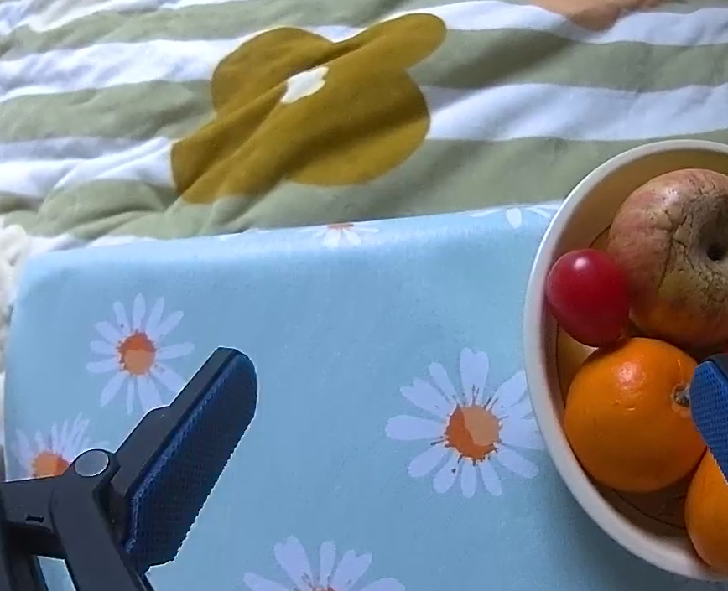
I'd like the distance from the camera to the spot at pixel x=699, y=255. Measure in millimeters. It's roughly 150 mm from the lens.
Give me the depth of the spot at pixel x=303, y=308. Measure in millimeters. 219 mm from the camera.
Depth of the spot at pixel x=359, y=304 minus depth of the spot at pixel x=174, y=448? Measure in millimeters. 131 mm behind.
Is it the case that the spot at pixel x=569, y=553 is closer to the camera than the spot at pixel x=362, y=254? yes
How far away does the spot at pixel x=114, y=369 sit from the point where this was shot? Measure in millimeters. About 211 mm.
